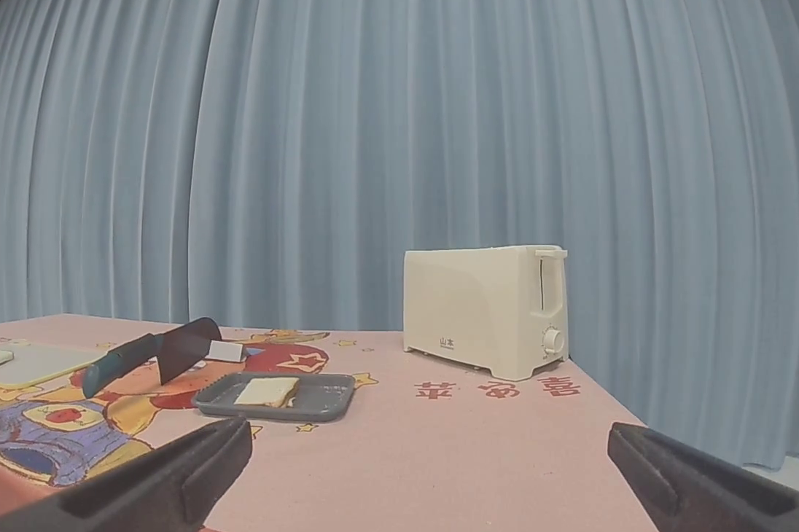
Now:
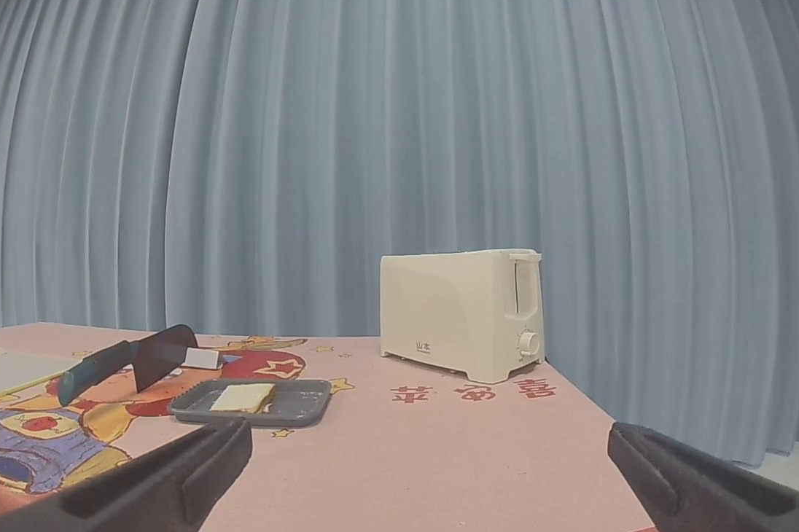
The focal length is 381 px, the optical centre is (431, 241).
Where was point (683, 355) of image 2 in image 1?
[705, 354]
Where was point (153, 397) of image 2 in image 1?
[177, 390]
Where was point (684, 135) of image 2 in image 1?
[709, 131]
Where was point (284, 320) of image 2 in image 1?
[307, 314]
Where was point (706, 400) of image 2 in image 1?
[728, 401]
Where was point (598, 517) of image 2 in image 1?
[624, 518]
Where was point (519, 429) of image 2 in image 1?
[543, 428]
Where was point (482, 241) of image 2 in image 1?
[505, 237]
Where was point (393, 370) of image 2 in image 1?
[416, 366]
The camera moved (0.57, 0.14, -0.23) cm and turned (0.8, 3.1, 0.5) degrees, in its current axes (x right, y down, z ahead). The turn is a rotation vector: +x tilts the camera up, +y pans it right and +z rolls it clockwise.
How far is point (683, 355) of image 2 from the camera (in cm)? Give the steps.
Match in image 1: (705, 354)
Lens distortion: too large to triangulate
Depth ≈ 116.5 cm
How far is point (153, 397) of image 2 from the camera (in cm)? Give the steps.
Match in image 1: (177, 390)
Lens distortion: too large to triangulate
Depth ≈ 36.0 cm
